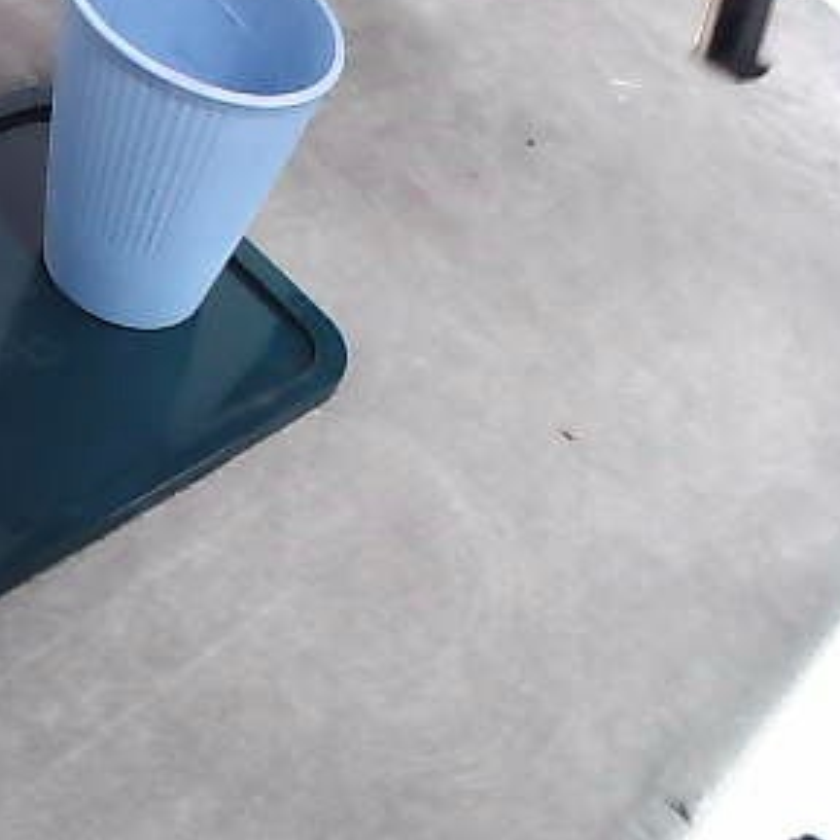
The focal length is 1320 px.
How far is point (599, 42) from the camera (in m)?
0.715
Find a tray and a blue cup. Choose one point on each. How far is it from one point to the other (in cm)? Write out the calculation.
Tray: pixel (1, 424), depth ~ 40.2 cm
Blue cup: pixel (202, 51), depth ~ 42.8 cm
Difference in the image plane ~ 13.6 cm
Depth difference = 42.8 - 40.2 = 2.6 cm
Total distance = sqrt(difference in the image plane**2 + depth difference**2) = sqrt(13.6**2 + 2.6**2) = 13.8 cm
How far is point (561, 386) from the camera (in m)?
0.534
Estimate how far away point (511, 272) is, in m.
0.565
